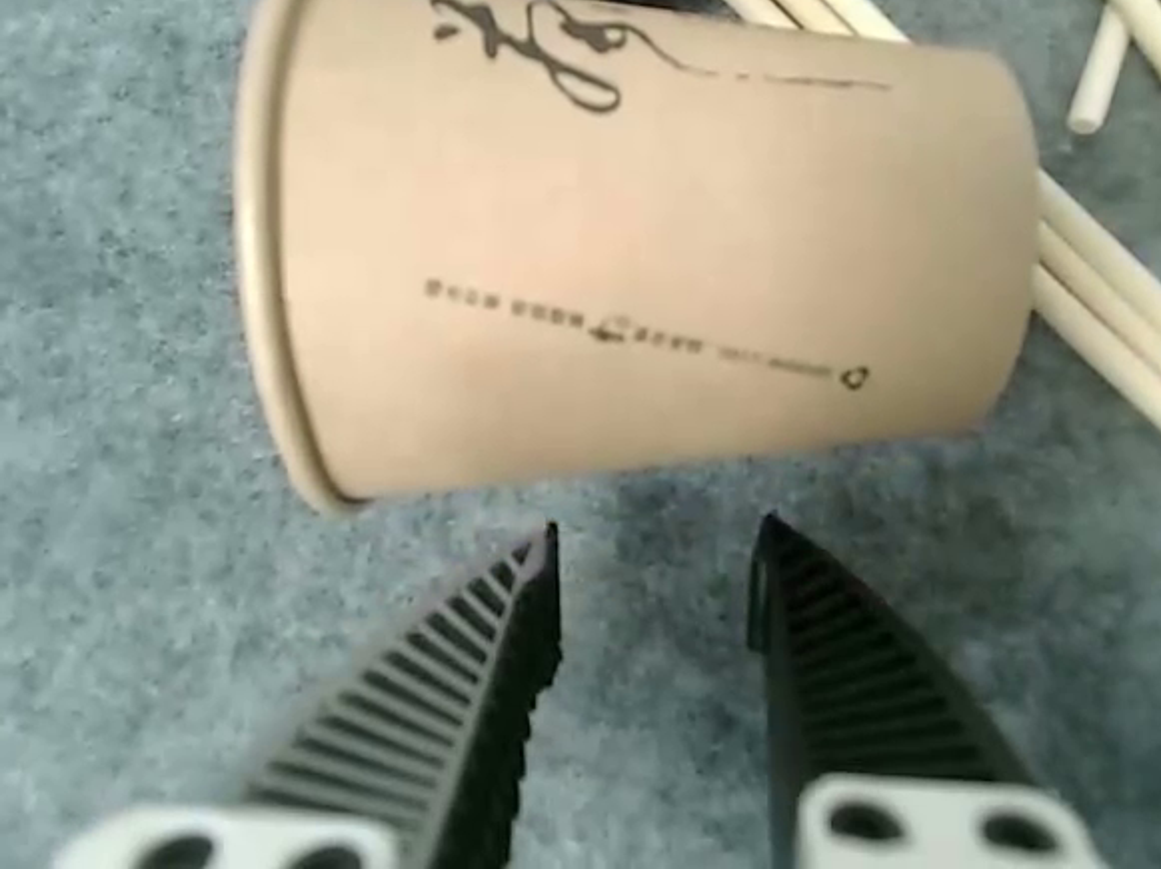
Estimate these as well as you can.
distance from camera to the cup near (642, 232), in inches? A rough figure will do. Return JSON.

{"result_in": 4}

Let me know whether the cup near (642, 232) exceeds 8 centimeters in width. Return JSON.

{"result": false}

